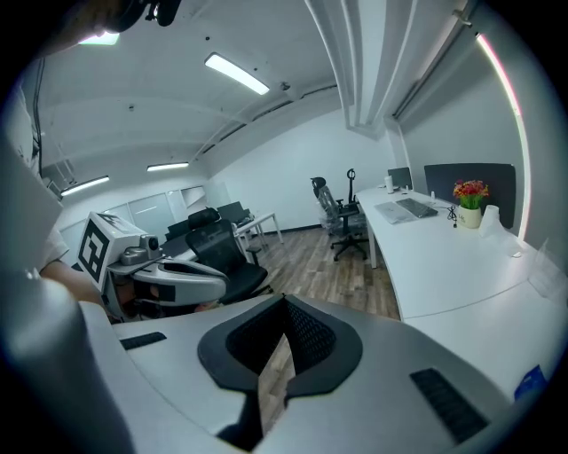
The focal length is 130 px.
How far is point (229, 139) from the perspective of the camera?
3.49 metres

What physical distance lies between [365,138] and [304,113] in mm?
1431

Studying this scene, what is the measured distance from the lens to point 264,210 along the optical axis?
379.2 centimetres

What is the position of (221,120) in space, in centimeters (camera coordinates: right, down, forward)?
(-157.2, -274.5, 264.5)

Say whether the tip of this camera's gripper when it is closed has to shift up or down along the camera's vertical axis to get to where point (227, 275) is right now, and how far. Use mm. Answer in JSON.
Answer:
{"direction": "down", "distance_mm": 440}

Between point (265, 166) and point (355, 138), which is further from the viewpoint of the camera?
point (265, 166)

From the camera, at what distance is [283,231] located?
3.83 m

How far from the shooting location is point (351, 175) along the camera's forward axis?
2159mm

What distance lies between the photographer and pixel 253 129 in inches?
121.30

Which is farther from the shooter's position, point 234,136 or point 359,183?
point 234,136

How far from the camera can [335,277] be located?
1.47 metres

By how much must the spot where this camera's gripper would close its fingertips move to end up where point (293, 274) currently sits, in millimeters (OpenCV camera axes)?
(134, 574, 1702)

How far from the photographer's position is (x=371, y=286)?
112.9 centimetres

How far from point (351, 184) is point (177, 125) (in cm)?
391.0

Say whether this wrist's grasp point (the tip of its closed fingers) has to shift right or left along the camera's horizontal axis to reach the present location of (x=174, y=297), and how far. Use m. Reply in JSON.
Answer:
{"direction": "left", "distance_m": 0.106}

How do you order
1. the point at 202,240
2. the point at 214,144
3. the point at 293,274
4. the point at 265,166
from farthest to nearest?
the point at 214,144 → the point at 265,166 → the point at 293,274 → the point at 202,240

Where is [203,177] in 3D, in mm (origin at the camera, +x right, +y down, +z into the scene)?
(-2918, -1875, 4287)

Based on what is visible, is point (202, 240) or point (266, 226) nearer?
point (202, 240)

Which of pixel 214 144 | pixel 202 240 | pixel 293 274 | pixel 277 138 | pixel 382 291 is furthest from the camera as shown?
pixel 214 144

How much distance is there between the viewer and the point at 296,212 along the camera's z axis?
340.2cm

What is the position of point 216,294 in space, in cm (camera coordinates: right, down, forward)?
(-7.7, 7.4, 13.4)

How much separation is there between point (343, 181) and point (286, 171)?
1372 mm

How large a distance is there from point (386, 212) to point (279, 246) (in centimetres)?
239.7

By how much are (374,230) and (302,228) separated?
9.425 ft

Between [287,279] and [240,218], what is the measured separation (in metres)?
1.55

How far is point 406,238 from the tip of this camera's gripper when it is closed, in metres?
0.61

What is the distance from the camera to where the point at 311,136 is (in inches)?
102.40
